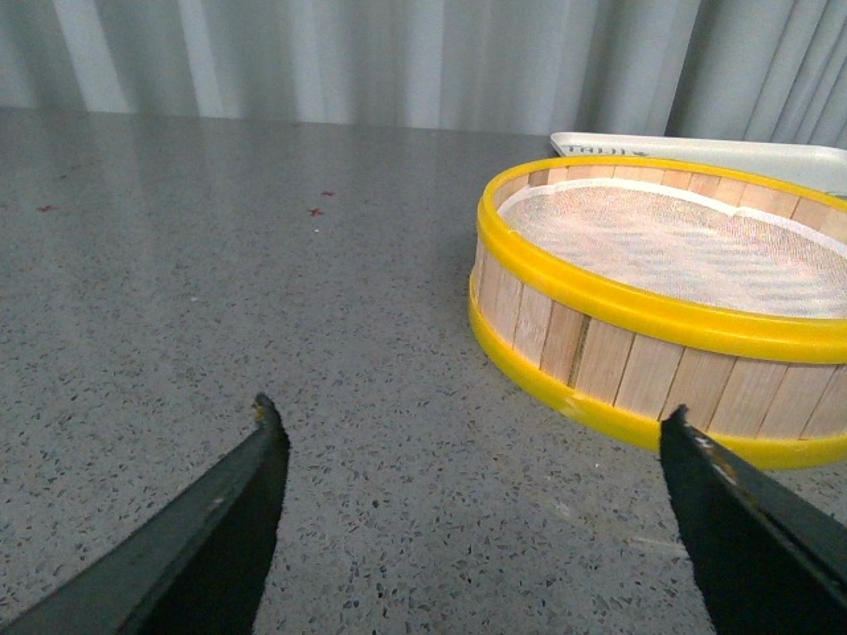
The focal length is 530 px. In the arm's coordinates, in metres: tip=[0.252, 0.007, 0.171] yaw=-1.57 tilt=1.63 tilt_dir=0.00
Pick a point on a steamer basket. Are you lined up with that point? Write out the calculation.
Steamer basket: at (610, 351)
Going straight down, the gripper lands: below the image
Error right in the image ≈ 0.066 m
Error up in the image ≈ 0.099 m
Image right, in the arm's axes = (cos(yaw), sin(yaw)) = (cos(-1.57), sin(-1.57)) = (0.001, -1.000)
Image up, in the arm's axes = (-sin(yaw), cos(yaw)) = (1.000, 0.001)
Move = error right × image right + error up × image up = 0.066 × (0.001, -1.000) + 0.099 × (1.000, 0.001) = (0.099, -0.066) m
Goal = tip + move = (0.252, 0.007) + (0.099, -0.066) = (0.351, -0.059) m
Distance to move = √(0.099² + (-0.066)²) = 0.119 m
Lined up (within 0.02 m)? 0.119 ≥ 0.02, so no
